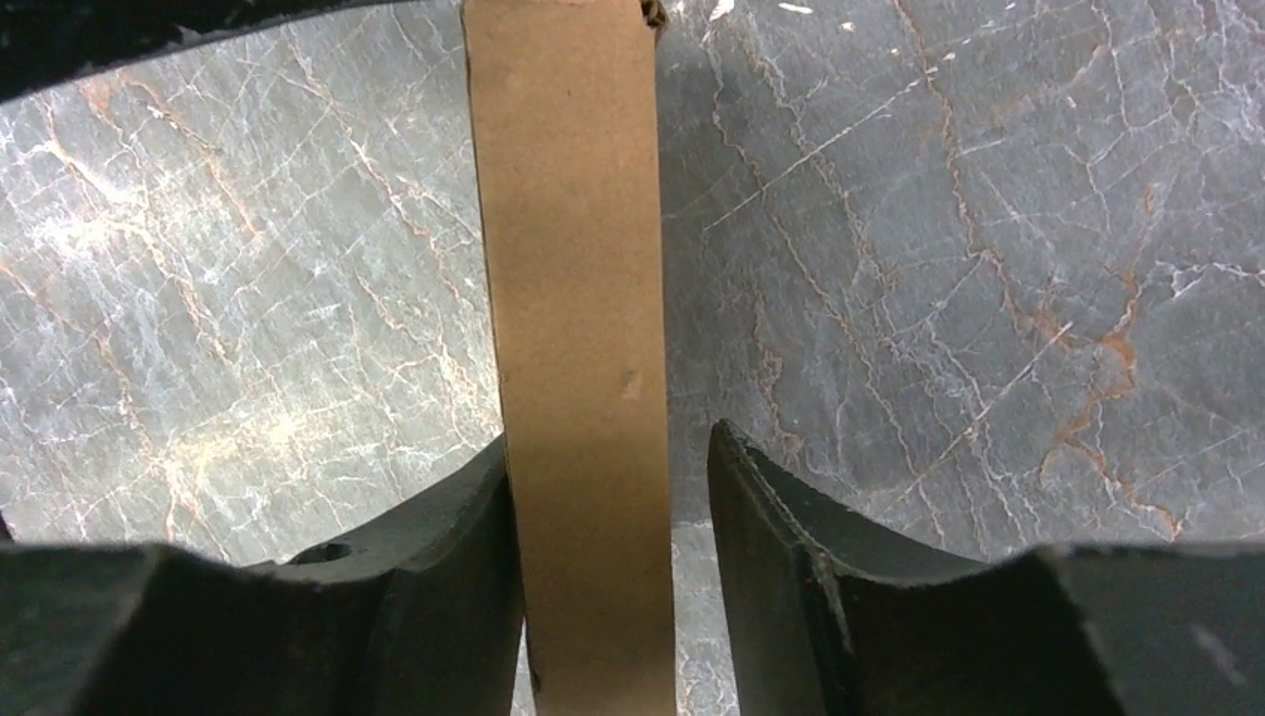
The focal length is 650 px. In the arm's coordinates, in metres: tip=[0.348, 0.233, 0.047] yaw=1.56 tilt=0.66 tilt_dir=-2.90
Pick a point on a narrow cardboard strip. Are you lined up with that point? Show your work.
Narrow cardboard strip: at (560, 55)
Where the gripper would land, going straight down: (622, 432)
Offset right in the picture ≈ 0.003 m
Offset up in the picture ≈ 0.070 m
Picture right, in the arm's axes = (cos(yaw), sin(yaw)) = (cos(1.56), sin(1.56)) = (0.011, 1.000)
Picture up, in the arm's axes = (-sin(yaw), cos(yaw)) = (-1.000, 0.011)
Move = offset right × picture right + offset up × picture up = 0.003 × (0.011, 1.000) + 0.070 × (-1.000, 0.011) = (-0.070, 0.004) m
New position = tip + move = (0.348, 0.233) + (-0.070, 0.004) = (0.278, 0.237) m
Distance to move = √((-0.070)² + 0.004²) = 0.070 m
Lined up (within 0.02 m)? 0.070 ≥ 0.02, so no
